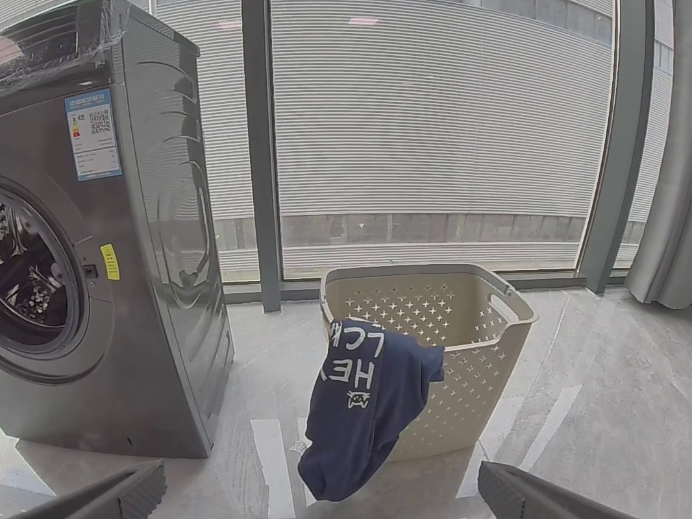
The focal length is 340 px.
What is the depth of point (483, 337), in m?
0.716
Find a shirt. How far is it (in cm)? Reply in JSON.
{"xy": [364, 402], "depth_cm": 47.5}
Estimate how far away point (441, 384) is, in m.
0.562
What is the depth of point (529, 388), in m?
0.843
